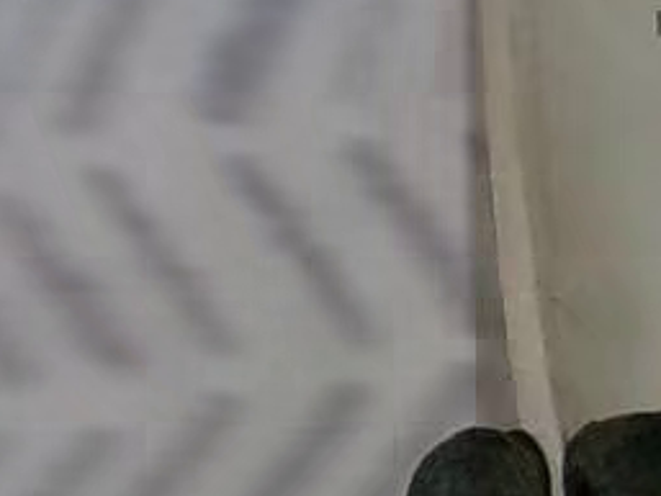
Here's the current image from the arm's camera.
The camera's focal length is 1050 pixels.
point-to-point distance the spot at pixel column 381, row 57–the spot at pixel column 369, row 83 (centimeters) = 0.4
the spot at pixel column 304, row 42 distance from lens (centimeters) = 14.2
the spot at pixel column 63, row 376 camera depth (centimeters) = 13.0
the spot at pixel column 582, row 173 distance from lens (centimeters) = 12.9
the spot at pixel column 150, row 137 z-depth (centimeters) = 14.0
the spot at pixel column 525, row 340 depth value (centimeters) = 12.6
